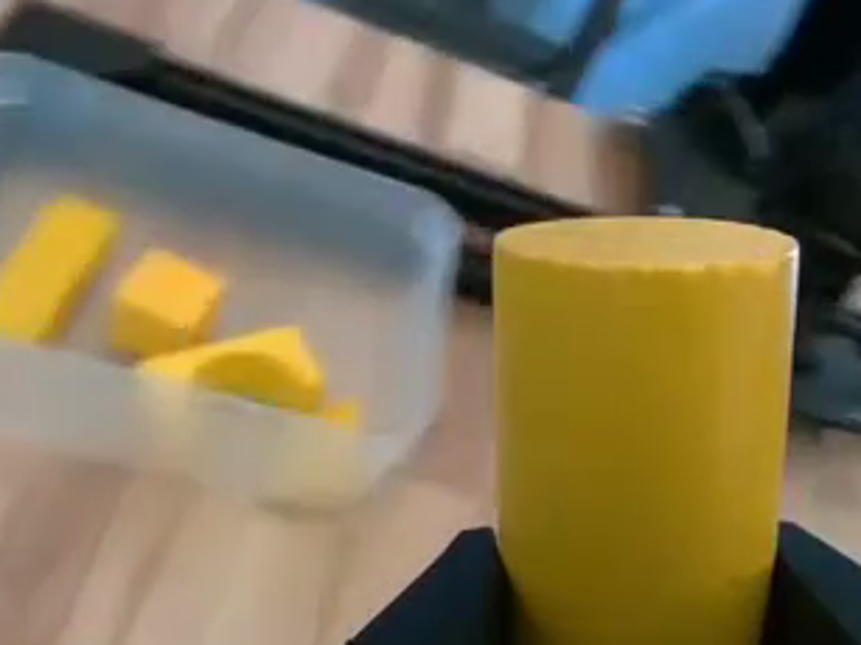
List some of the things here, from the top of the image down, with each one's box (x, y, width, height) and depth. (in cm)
yellow cube: [109, 250, 115, 109]; 33.5 cm
yellow cube: [140, 325, 185, 87]; 33.3 cm

